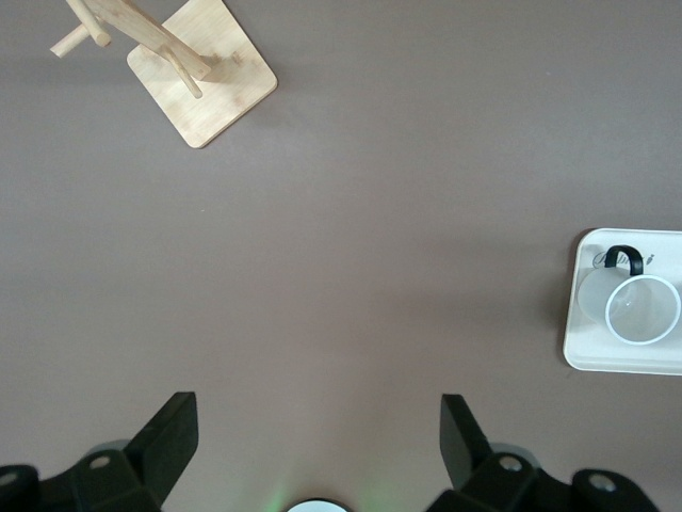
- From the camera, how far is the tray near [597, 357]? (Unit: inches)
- approximately 25.0 in
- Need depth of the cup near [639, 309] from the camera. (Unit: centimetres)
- approximately 58.8 cm
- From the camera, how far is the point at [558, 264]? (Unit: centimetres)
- approximately 61.7 cm
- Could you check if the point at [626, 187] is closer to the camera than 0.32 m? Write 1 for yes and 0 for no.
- 0
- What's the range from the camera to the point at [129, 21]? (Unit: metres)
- approximately 0.388 m
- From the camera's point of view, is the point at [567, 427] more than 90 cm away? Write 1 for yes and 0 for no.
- 0
